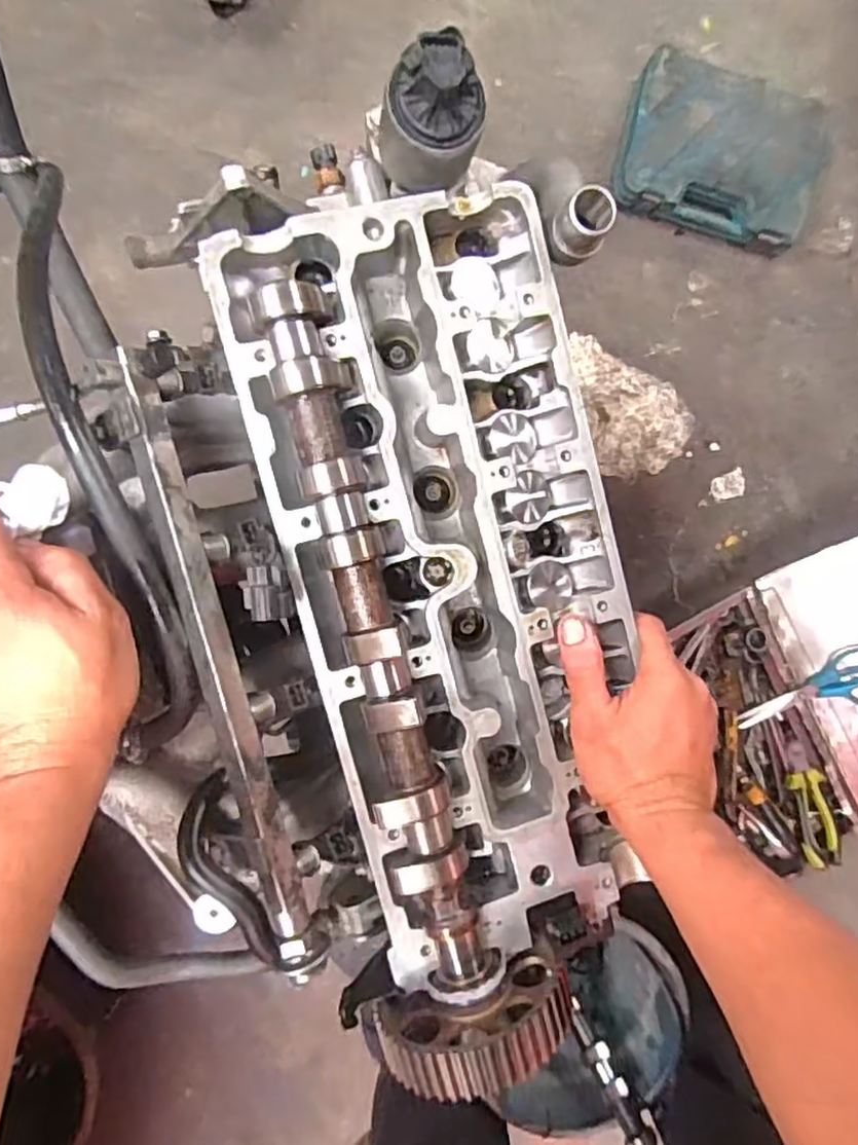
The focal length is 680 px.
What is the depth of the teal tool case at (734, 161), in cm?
93.7
